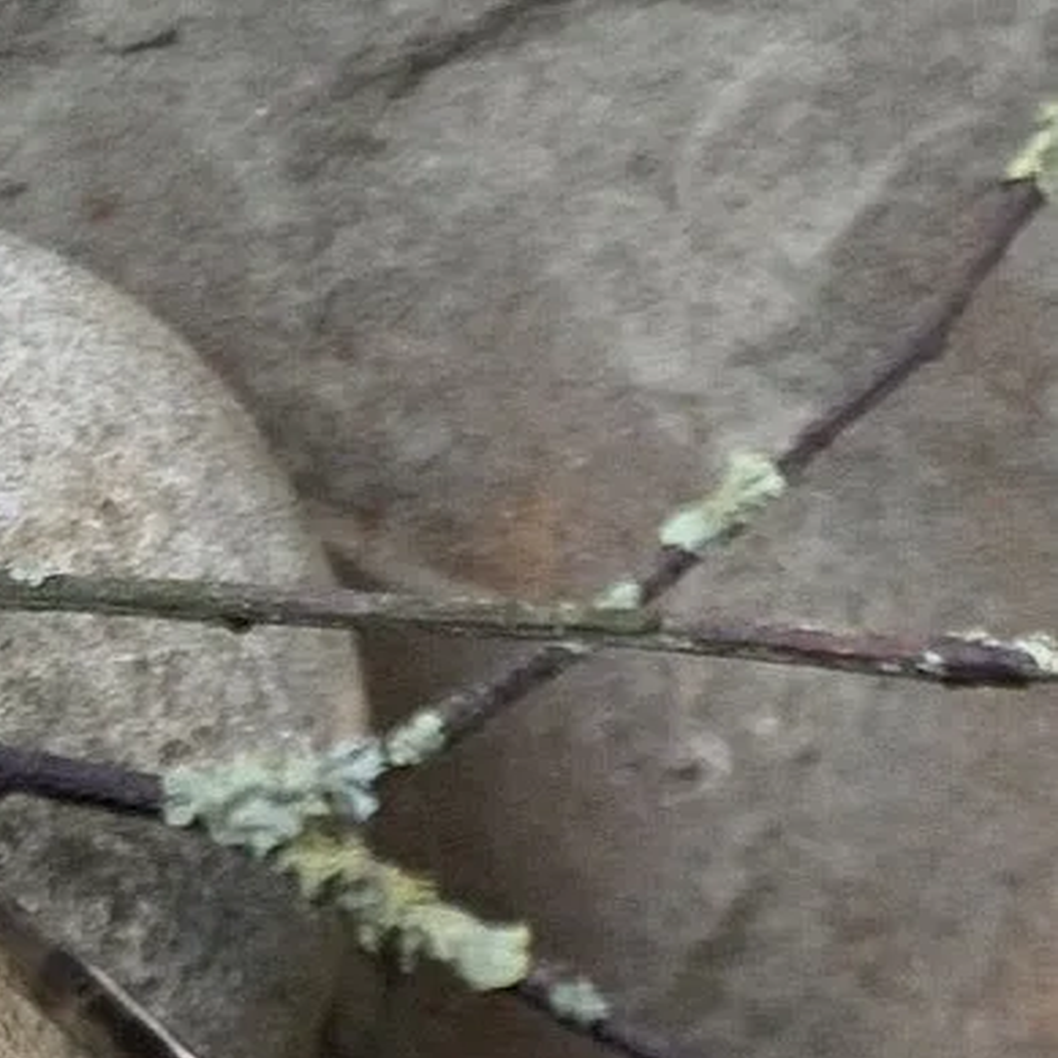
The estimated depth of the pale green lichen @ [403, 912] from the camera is 16.4 cm.
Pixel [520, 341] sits 20.1 cm from the camera.
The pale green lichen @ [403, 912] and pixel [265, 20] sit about 5.9 cm from each other.
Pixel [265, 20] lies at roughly 19.9 cm from the camera.
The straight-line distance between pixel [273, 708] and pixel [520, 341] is 3.4 cm.
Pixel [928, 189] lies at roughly 19.3 cm from the camera.
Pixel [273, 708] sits 17.9 cm from the camera.
